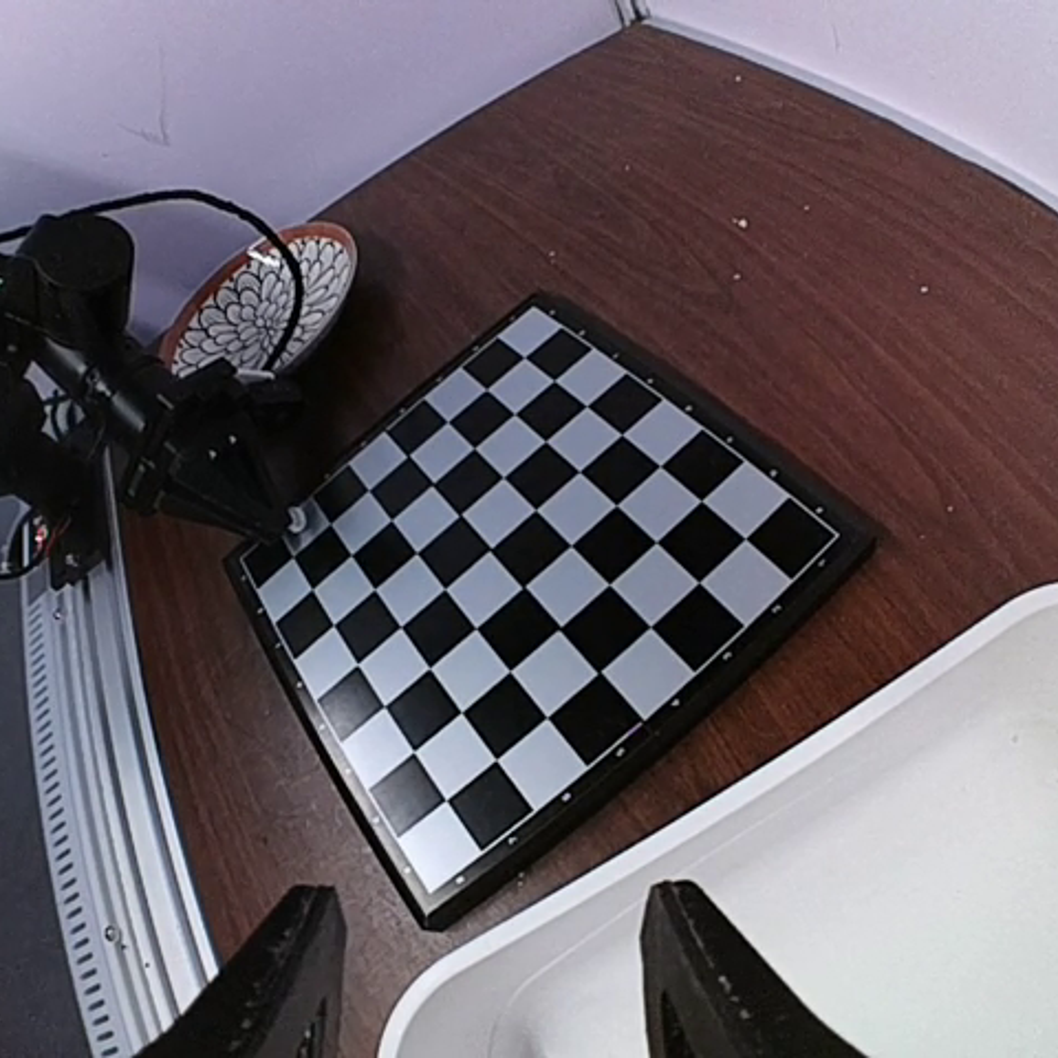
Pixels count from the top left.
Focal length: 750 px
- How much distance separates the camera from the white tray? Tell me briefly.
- Depth: 0.254 metres.
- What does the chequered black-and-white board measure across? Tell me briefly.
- About 0.279 metres.
